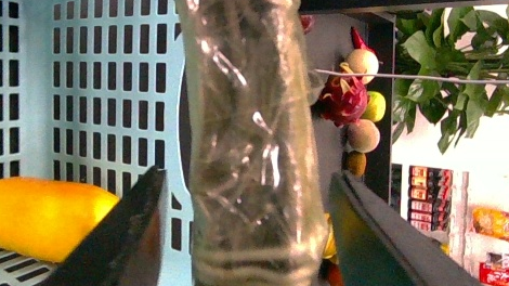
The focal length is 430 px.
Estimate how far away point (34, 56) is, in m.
0.36
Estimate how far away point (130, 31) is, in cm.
31.9
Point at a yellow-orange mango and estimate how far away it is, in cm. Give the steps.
Pixel: (39, 216)
Edges: (33, 256), (42, 179)
Size in pixels = sqrt((42 - 33)^2 + (256 - 179)^2) = 78 px
True size: about 5.6 cm
Depth = focal length * true size / size in pixels = 430 * 5.6 / 78 = 30.9 cm
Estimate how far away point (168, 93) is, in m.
0.31
